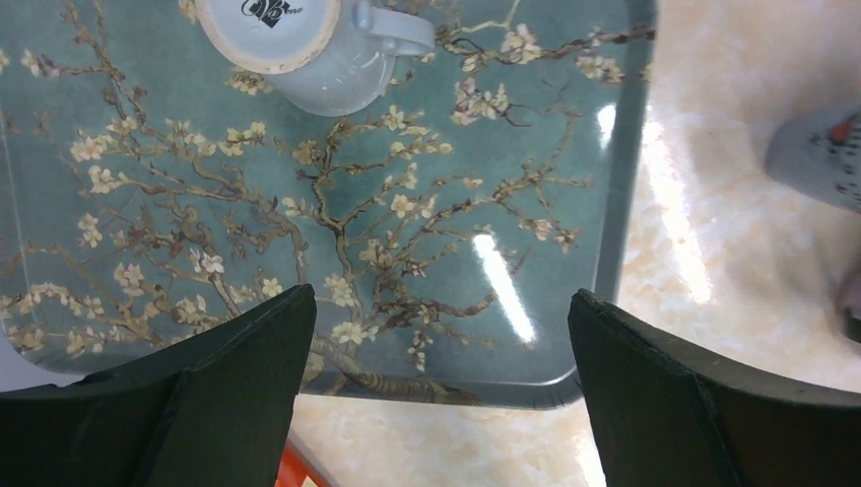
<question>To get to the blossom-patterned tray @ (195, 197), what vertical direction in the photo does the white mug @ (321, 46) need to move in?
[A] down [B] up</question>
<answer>A</answer>
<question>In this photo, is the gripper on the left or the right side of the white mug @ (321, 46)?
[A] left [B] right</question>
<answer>B</answer>
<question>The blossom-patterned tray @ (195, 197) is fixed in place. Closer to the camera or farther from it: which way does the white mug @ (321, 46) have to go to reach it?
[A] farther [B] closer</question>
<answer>A</answer>
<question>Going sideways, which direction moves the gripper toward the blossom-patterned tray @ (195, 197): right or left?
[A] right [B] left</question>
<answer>B</answer>
